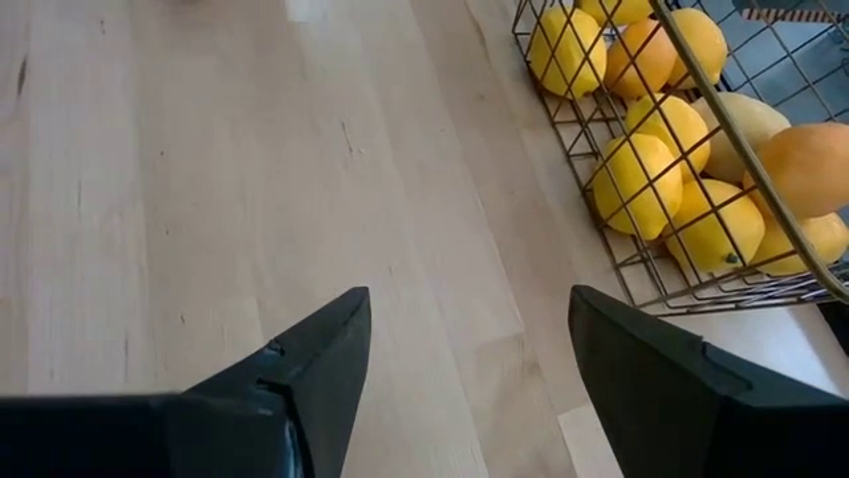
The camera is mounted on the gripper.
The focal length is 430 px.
Seen from the wrist camera, if the arm fetches the yellow lemon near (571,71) and brings it back to the gripper's starting point, is the trip out a move to the left?
no
In image coordinates where y increases downward, which object has the smaller y value: the yellow lemon or the yellow fruit near (650,153)?
the yellow lemon
Cropping away the lower part of the picture bit by bit, which of the yellow fruit near (650,153) or the yellow lemon is the last to remain?
the yellow lemon
If you push the yellow lemon toward the centre of the photo, on which side of it are you, left or right?
right
